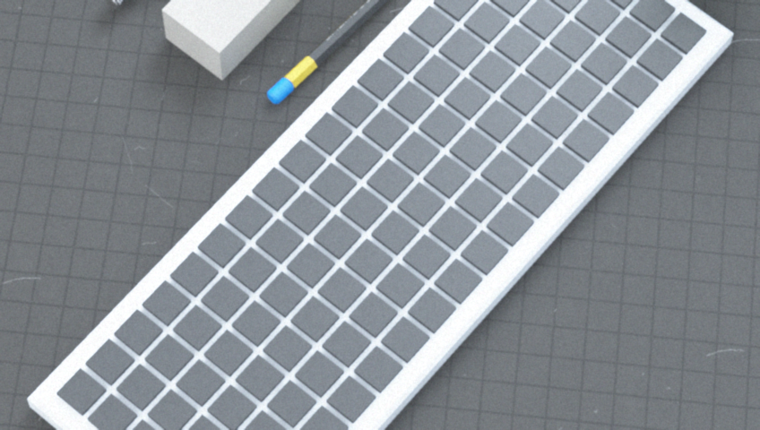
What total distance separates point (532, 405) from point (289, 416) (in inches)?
4.42

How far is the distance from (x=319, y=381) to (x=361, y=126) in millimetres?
132

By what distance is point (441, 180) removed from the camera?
46.96 inches

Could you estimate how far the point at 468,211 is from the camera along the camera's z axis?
1.187m

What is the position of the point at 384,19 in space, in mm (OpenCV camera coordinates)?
(2, -96, 1248)

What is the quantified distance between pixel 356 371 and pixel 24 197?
7.26 inches

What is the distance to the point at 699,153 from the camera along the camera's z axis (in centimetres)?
121.9

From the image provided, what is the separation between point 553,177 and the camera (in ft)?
3.917

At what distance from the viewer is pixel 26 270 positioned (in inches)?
46.87

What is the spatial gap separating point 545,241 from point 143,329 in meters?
0.190

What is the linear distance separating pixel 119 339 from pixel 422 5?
0.224 meters

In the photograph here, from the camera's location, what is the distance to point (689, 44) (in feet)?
4.017

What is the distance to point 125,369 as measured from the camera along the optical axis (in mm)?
1152

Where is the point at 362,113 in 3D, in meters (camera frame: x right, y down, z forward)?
(-0.008, -0.048, 1.207)

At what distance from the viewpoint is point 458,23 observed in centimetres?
123.2

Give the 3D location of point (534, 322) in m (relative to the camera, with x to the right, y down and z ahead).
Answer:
(0.072, 0.050, 1.181)

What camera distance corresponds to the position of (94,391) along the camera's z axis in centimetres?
114.7

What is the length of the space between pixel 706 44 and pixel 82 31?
0.996 ft
